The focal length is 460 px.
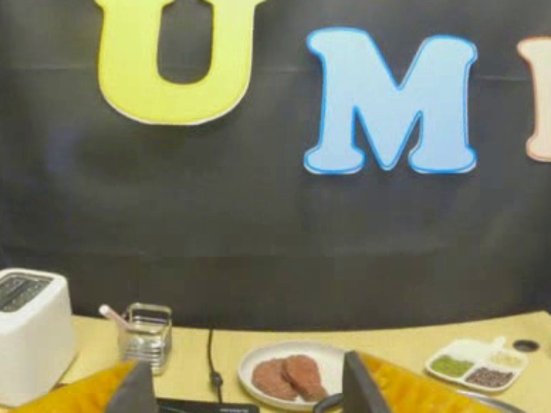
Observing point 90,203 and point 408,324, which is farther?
point 408,324

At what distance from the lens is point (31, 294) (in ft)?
2.002

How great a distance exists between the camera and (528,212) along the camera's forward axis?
945mm

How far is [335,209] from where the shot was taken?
0.905 m

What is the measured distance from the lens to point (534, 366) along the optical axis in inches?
27.79

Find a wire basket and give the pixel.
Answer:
(146, 331)

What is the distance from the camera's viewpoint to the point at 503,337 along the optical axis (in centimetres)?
80.6

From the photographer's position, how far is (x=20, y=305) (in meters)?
0.565

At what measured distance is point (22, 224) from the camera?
2.785ft

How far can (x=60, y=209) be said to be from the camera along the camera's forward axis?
0.852 meters

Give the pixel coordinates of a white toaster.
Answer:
(9, 334)

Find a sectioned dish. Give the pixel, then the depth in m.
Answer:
(476,364), 0.721 m

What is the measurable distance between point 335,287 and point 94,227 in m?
0.513

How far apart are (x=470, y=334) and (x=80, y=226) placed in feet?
2.775

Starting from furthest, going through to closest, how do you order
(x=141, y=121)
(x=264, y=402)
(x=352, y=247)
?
1. (x=352, y=247)
2. (x=141, y=121)
3. (x=264, y=402)

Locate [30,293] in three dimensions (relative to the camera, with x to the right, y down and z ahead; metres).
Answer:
(-0.369, 0.164, 0.615)

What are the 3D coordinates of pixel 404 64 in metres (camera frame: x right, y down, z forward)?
(0.264, -0.317, 0.847)

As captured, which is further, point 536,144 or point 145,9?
point 536,144

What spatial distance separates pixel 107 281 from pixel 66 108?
0.412 m

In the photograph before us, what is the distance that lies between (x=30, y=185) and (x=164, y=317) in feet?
1.335
